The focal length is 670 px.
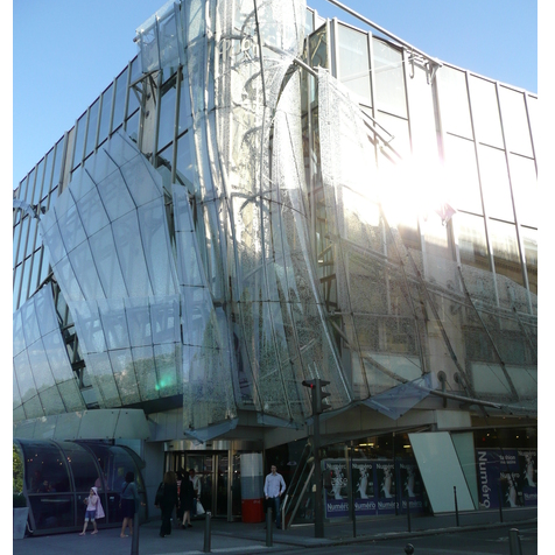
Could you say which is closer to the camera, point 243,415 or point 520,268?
point 243,415

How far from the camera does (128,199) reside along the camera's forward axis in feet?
92.8

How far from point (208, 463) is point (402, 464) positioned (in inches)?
293

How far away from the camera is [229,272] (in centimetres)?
2295

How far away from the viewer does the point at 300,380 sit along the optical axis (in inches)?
853

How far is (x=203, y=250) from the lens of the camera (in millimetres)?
23679

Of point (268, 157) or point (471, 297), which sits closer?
point (268, 157)

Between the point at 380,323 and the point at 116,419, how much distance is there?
1109cm

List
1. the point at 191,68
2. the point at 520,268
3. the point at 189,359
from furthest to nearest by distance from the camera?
the point at 520,268
the point at 191,68
the point at 189,359

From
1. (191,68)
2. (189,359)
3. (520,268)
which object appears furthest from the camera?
(520,268)

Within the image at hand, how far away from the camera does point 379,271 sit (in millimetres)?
24581

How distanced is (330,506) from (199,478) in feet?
21.6

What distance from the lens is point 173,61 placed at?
28677 millimetres

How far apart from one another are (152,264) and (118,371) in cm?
482

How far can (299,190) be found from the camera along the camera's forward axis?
24.1 meters

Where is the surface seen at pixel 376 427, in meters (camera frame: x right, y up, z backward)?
(3.57, -5.42, -24.36)

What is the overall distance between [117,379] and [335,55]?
53.4 feet

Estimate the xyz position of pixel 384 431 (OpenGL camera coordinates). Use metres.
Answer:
(3.74, -5.42, -23.60)

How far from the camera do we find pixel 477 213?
31264mm

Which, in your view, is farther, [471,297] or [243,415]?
[471,297]

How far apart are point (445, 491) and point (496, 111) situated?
20.2 m

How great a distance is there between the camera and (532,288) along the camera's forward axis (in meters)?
32.1

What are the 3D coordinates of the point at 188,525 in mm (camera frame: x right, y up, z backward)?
(-2663, -7397, -20031)
